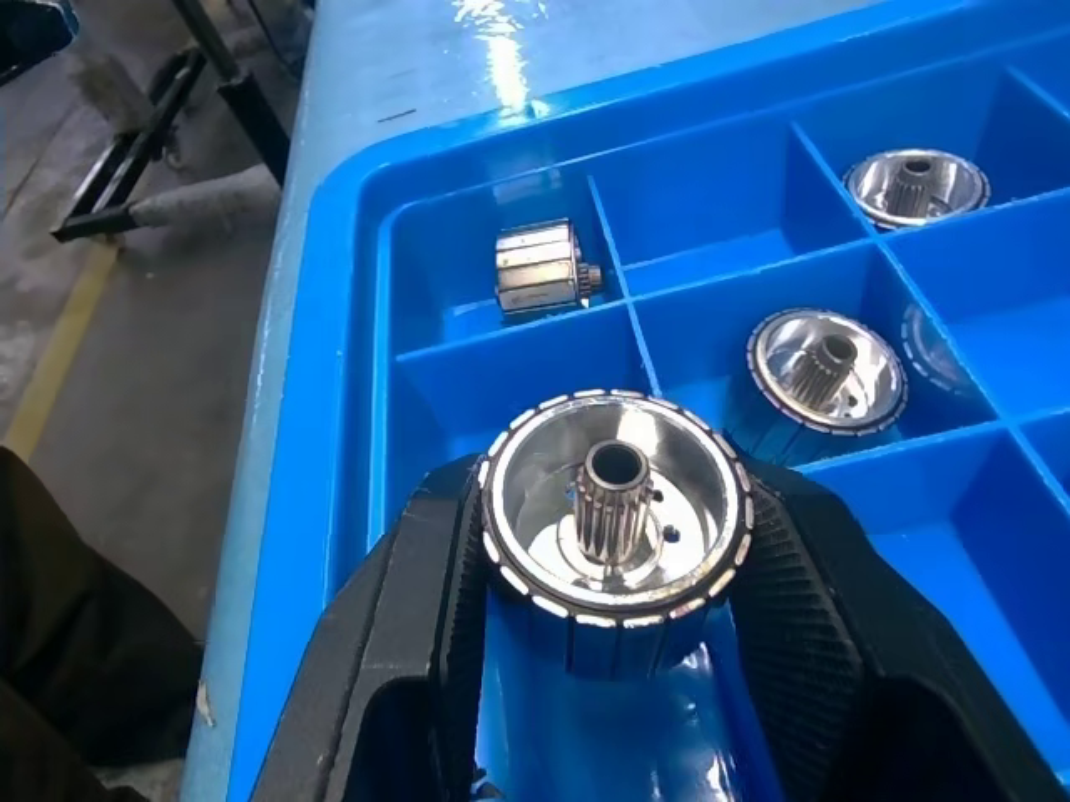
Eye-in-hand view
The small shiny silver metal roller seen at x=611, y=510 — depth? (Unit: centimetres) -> 7.9 cm.
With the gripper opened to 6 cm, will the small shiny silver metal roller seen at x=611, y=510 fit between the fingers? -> Yes.
